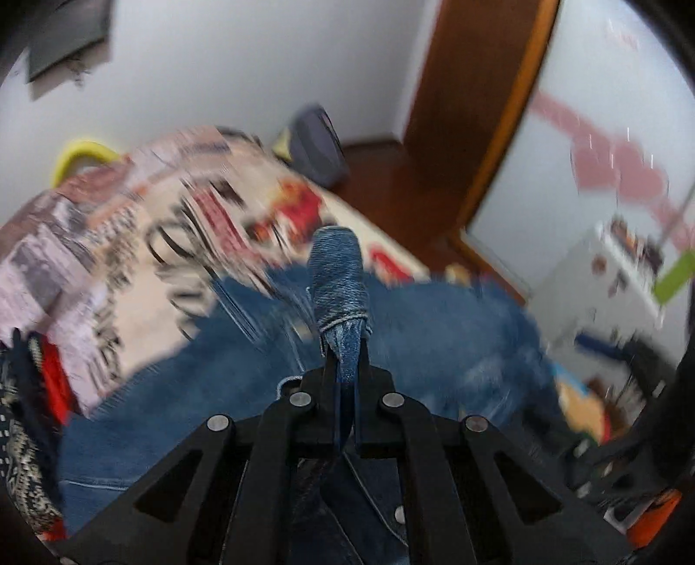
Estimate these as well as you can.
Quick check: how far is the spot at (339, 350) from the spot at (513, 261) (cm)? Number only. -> 117.9
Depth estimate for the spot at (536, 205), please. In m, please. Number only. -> 0.815
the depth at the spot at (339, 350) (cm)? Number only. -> 10.1
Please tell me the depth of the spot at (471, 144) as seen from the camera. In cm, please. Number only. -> 143.9
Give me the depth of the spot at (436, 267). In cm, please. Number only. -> 112.3
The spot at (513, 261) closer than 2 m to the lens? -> Yes.
